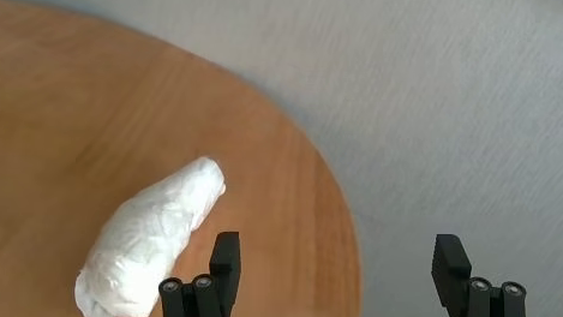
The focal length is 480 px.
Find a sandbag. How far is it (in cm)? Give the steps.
Pixel: (150, 238)
Edge pixels: (110, 217), (177, 257)
Span in pixels = sqrt((177 - 110)^2 + (257 - 217)^2) = 78 px
Real span ≈ 4.5 cm
Distance = focal length * real span / span in pixels = 480 * 4.5 / 78 = 27.7 cm
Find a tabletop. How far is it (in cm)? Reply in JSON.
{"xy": [29, 130], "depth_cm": 37.6}
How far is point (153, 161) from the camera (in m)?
0.395
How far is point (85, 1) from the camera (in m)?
0.606
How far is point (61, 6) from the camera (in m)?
0.619
